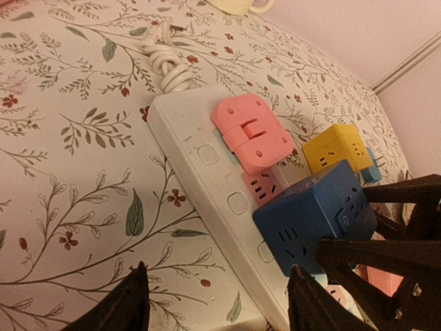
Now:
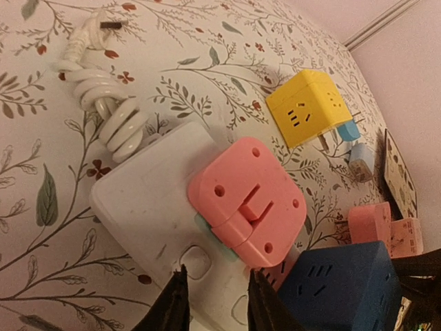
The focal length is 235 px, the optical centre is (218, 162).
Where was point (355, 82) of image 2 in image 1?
[380, 126]
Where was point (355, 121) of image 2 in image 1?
[378, 164]
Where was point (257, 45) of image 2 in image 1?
[295, 96]
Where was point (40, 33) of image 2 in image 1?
[122, 76]
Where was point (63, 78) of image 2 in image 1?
[146, 120]
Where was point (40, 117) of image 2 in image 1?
[129, 150]
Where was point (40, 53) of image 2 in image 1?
[124, 95]
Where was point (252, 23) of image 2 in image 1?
[291, 75]
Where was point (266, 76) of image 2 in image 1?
[302, 126]
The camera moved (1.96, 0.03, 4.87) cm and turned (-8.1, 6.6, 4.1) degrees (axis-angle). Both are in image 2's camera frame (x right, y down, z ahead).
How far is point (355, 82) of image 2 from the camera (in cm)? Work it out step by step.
Match in image 1: (380, 126)
Lens distortion: too large to triangulate
Estimated depth ≈ 49.6 cm
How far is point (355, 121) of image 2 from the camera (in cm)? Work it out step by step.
Match in image 1: (378, 164)
Lens distortion: too large to triangulate
Estimated depth ≈ 38.6 cm
